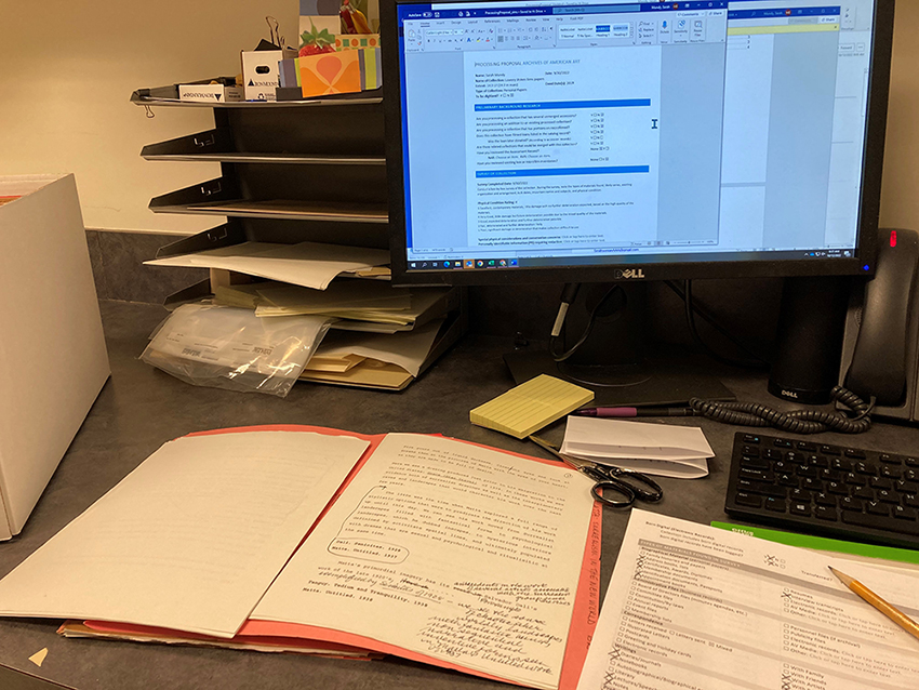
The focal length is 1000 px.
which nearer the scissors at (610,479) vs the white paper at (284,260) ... the scissors
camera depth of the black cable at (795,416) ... 90.7cm
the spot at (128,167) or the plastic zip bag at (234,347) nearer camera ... the plastic zip bag at (234,347)
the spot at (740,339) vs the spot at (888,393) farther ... the spot at (740,339)
